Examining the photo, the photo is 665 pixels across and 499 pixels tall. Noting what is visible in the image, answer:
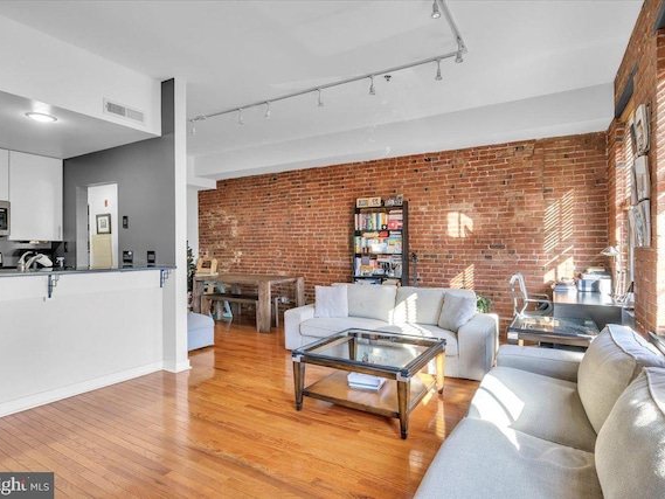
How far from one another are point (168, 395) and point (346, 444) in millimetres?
1681

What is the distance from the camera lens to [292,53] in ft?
11.1

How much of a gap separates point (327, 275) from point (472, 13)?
4.39 m

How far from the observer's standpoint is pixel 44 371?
3.13 metres

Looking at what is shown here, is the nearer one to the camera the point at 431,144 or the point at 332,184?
the point at 431,144

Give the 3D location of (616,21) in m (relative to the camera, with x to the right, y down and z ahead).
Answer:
(2.15, -1.72, 2.82)

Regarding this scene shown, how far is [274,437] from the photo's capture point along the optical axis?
247cm

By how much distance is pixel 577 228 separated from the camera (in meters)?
4.55

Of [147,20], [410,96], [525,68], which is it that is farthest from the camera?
[410,96]

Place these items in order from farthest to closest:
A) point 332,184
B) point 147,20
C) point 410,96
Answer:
point 332,184 > point 410,96 > point 147,20

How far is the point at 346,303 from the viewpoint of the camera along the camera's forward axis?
455cm

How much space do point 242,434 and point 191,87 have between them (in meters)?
3.45

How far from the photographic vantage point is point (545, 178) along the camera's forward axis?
471 cm

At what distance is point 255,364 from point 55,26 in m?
3.35

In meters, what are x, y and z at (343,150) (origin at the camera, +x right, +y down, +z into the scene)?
(0.16, -1.44, 5.57)

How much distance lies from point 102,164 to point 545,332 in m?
4.91

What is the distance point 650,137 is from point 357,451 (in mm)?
2677

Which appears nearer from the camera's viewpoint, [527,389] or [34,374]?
[527,389]

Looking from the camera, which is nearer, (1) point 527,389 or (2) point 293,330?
(1) point 527,389

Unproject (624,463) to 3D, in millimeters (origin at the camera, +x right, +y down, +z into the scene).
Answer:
(797, 583, 1015)

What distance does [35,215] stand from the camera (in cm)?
493

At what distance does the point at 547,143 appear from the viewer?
185 inches

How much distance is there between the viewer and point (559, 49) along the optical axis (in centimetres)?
323
